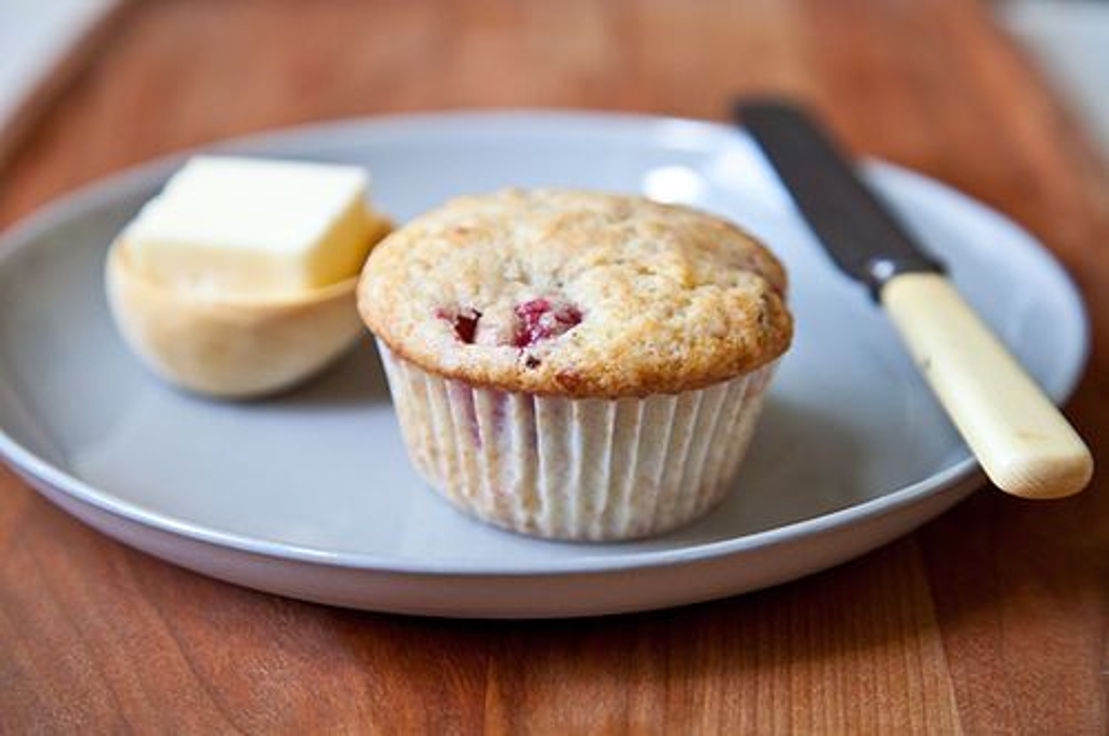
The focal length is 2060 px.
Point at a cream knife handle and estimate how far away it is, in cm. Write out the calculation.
Pixel: (988, 391)
Edges: (897, 276), (1067, 495)
Size in pixels = √((1067 - 897)² + (495 - 276)²) = 277 px
Physical size ≈ 4.9 cm
Distance = focal length · physical size / size in pixels = 2060 · 4.9 / 277 = 36.4 cm
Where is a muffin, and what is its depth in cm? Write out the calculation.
Pixel: (575, 355)
Edges: (367, 324), (766, 382)
Size in pixels = √((766 - 367)² + (382 - 324)²) = 403 px
Physical size ≈ 7.4 cm
Distance = focal length · physical size / size in pixels = 2060 · 7.4 / 403 = 37.8 cm
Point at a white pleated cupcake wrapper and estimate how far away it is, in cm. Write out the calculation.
Pixel: (577, 453)
Edges: (404, 440), (741, 457)
Size in pixels = √((741 - 404)² + (457 - 440)²) = 337 px
Physical size ≈ 6.2 cm
Distance = focal length · physical size / size in pixels = 2060 · 6.2 / 337 = 37.9 cm
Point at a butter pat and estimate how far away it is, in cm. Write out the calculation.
Pixel: (253, 227)
Edges: (120, 238), (380, 220)
Size in pixels = √((380 - 120)² + (238 - 220)²) = 261 px
Physical size ≈ 5.4 cm
Distance = focal length · physical size / size in pixels = 2060 · 5.4 / 261 = 42.6 cm
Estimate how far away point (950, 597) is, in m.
0.372
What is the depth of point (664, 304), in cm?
37.3
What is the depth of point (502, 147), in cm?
51.9
